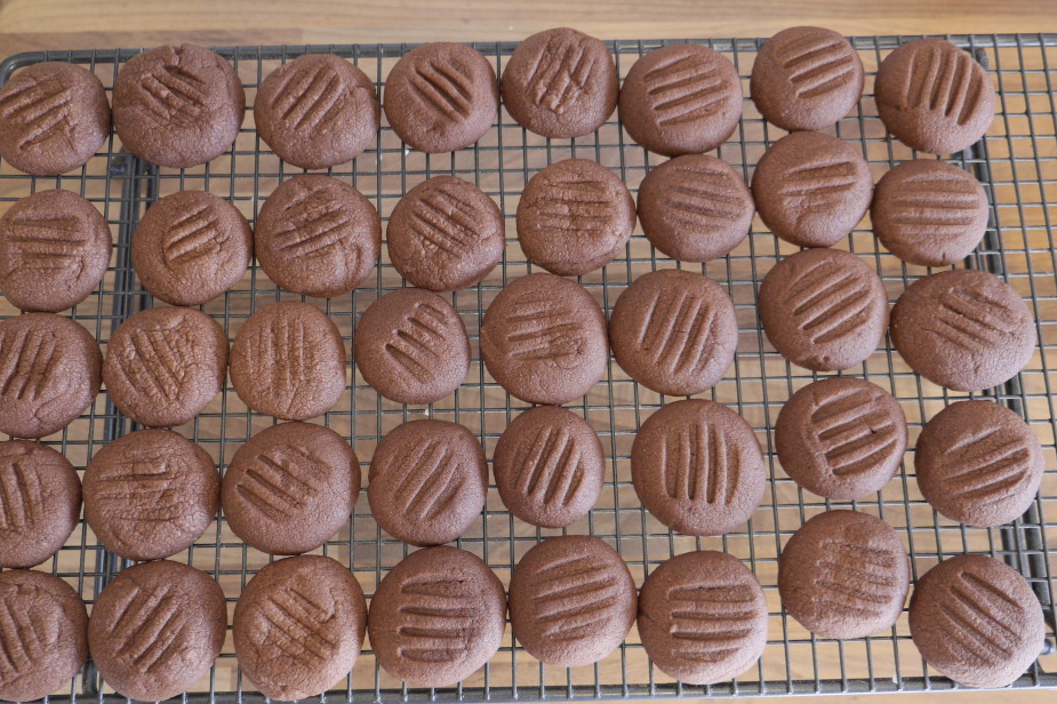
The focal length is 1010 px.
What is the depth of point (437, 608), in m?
0.366
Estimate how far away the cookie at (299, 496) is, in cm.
37.8
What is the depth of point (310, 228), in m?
0.399
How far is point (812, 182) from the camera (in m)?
0.398
